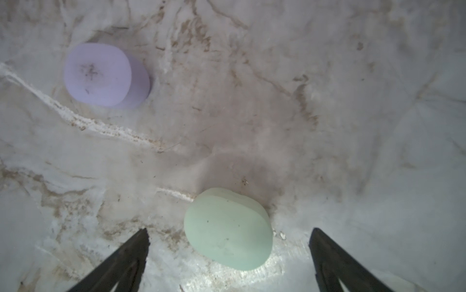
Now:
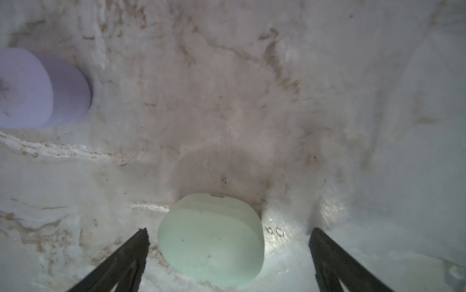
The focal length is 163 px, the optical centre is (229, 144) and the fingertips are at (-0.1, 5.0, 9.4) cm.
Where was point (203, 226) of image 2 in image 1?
[225, 213]
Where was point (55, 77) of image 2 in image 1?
[133, 72]
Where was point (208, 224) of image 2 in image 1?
[230, 212]
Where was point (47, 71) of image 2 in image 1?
[131, 67]
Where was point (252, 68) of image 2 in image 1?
[284, 99]
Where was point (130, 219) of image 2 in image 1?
[153, 201]
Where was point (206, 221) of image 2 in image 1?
[229, 209]
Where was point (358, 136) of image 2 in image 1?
[357, 167]
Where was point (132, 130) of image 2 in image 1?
[175, 125]
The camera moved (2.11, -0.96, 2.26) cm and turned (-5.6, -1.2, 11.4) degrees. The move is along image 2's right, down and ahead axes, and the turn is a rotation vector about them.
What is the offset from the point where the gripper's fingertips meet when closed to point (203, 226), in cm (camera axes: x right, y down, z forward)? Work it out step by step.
Same point in image 1: (225, 213)
Lens distortion: small
With the camera's turn undone = (225, 213) rotated by (5.6, 1.2, -11.4) degrees = (240, 194)
Parallax in x = 240 - 203 = 37 px
Pixels from centre = 240 - 229 = 11 px
Depth = (focal length * move right - pixels from centre * move ahead) / parallax = (163 * 2.11 - 11 * 2.26) / 37 = (343.93 - 24.86) / 37 = 319.07 / 37 = 8.6 cm
Right of the camera ≈ -1.4 cm
Down from the camera ≈ 4.0 cm
Offset = (right, down, depth) - fingertips = (-1.4, 4.0, 8.6) - (-0.1, 5.0, 9.4) = (-1.3, -1.0, -0.8) cm
Would the fingertips close on that exact spot? maybe
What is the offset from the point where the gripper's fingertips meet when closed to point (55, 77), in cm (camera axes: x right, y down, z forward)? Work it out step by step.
Same point in image 1: (133, 72)
Lens distortion: small
With the camera's turn undone = (133, 72) rotated by (5.6, 1.2, -11.4) degrees = (119, 74)
Parallax in x = 119 - 55 = 64 px
Pixels from centre = 119 - 229 = -110 px
Depth = (focal length * move right - pixels from centre * move ahead) / parallax = (163 * 2.11 - (-110) * 2.26) / 64 = (343.93 - (-248.6)) / 64 = 592.53 / 64 = 9.3 cm
Right of the camera ≈ -9.9 cm
Down from the camera ≈ -3.6 cm
Offset = (right, down, depth) - fingertips = (-9.9, -3.6, 9.3) - (-0.1, 5.0, 9.4) = (-9.8, -8.6, -0.1) cm
Would the fingertips close on that exact spot? no
